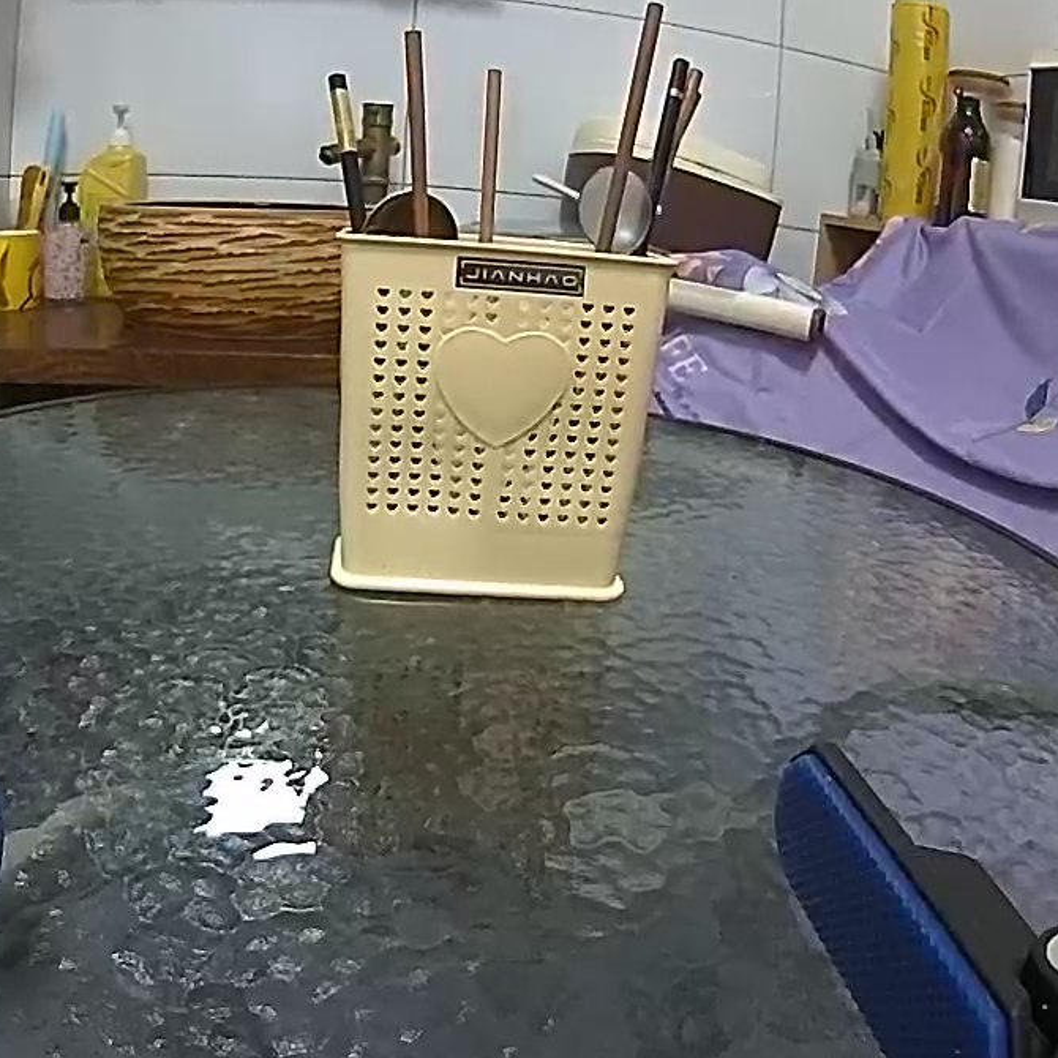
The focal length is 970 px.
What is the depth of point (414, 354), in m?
0.40
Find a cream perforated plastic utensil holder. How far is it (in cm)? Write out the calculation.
Pixel: (493, 368)
Edge pixels: (496, 596), (507, 241)
Size in pixels = √((507 - 496)² + (596 - 241)²) = 355 px
Real size ≈ 15.6 cm
Depth = focal length × real size / size in pixels = 970 × 15.6 / 355 = 42.6 cm
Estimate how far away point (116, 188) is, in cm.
127.7
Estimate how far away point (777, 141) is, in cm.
141.3
